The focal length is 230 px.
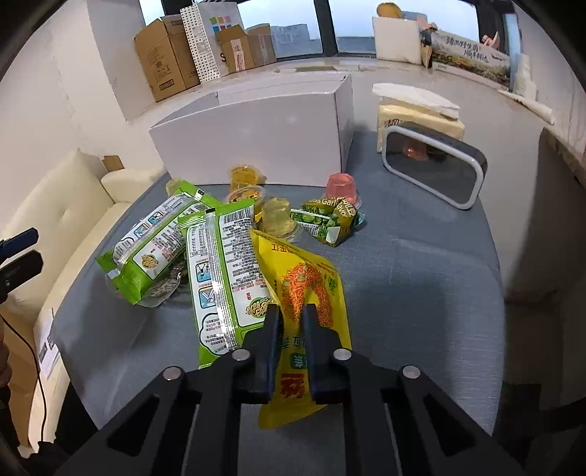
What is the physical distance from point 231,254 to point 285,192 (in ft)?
0.43

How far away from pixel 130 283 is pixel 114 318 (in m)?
0.07

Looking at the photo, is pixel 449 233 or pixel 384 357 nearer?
pixel 384 357

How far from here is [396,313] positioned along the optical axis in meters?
0.16

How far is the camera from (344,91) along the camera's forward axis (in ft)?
0.74

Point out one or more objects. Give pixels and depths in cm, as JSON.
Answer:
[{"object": "clock", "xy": [436, 170], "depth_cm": 20.7}, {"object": "yellow snack bag", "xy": [304, 285], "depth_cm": 12.8}]

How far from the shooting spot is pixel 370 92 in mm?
358

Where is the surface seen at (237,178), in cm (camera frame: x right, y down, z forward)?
(-6.5, -9.4, 26.9)

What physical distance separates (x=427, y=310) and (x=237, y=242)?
0.16 meters

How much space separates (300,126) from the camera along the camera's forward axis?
0.690 feet

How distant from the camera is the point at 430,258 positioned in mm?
178

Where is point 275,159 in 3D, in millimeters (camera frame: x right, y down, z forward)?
(-16, -113, 254)

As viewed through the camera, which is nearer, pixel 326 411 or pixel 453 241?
pixel 326 411

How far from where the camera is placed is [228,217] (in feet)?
0.63

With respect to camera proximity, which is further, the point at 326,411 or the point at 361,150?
the point at 361,150

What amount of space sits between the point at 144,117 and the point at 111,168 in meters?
0.59

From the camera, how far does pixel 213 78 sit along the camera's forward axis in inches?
25.85

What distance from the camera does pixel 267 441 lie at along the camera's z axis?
113 millimetres
